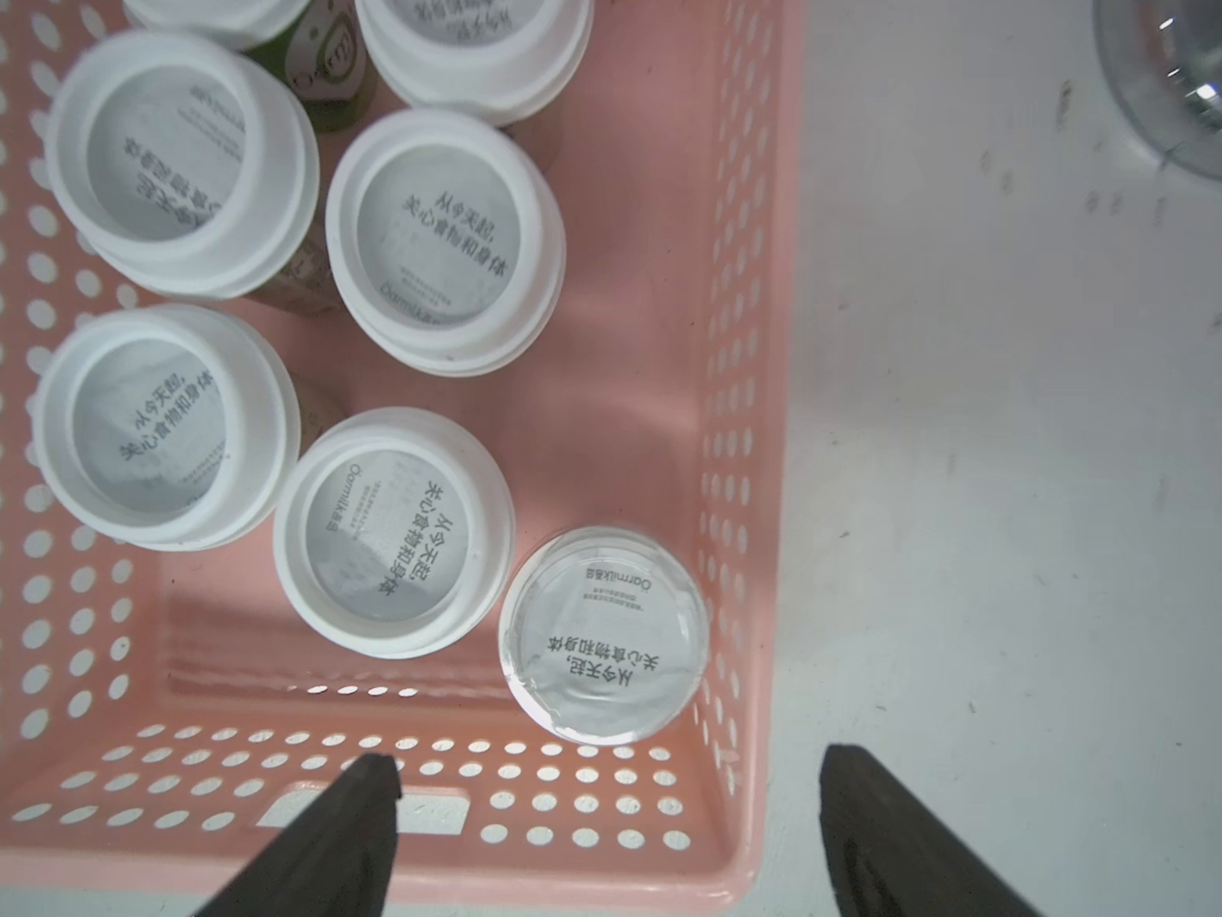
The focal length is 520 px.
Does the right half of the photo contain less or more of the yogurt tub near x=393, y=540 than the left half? less
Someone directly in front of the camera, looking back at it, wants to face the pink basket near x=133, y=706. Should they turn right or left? right
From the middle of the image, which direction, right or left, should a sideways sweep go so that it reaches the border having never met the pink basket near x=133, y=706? right
